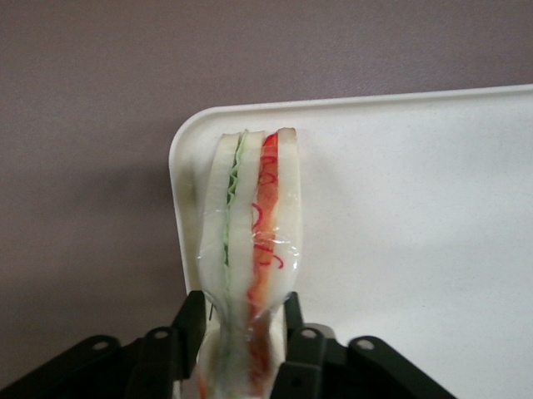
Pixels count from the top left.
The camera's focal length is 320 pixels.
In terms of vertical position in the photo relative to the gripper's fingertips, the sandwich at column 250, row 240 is further up.
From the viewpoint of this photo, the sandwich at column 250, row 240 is 0.14 meters away.
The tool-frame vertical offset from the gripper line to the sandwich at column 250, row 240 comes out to 0.04 meters up.
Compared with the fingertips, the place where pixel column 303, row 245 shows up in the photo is higher.
